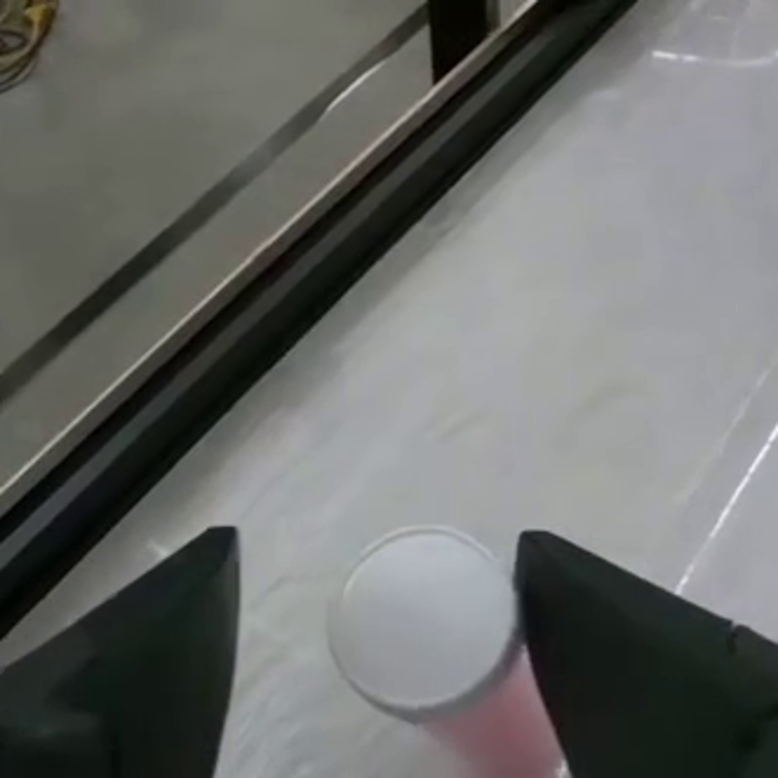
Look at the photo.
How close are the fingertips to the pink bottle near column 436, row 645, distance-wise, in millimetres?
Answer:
14 millimetres
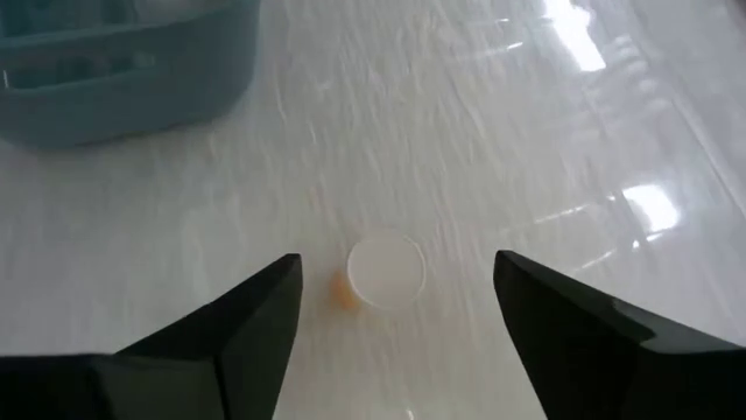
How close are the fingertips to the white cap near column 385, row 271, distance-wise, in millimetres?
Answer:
10 millimetres
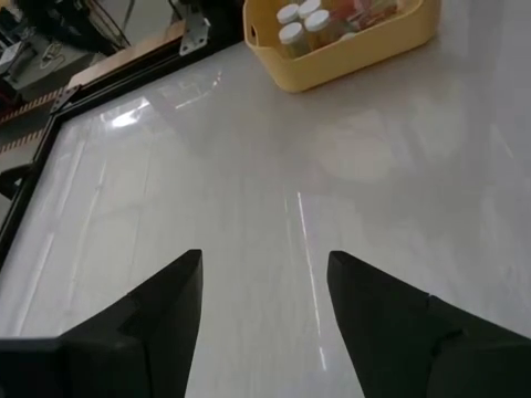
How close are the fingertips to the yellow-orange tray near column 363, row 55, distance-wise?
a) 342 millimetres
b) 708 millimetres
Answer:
a)
